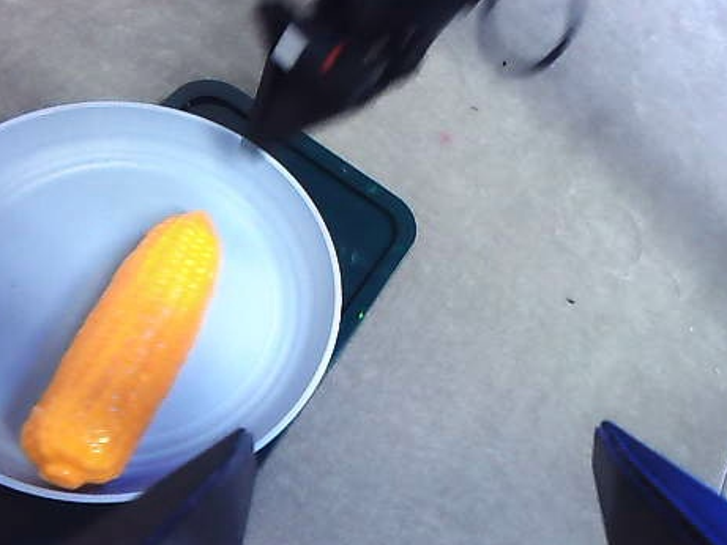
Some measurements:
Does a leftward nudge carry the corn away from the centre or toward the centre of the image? away from the centre
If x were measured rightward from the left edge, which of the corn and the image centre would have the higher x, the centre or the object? the centre
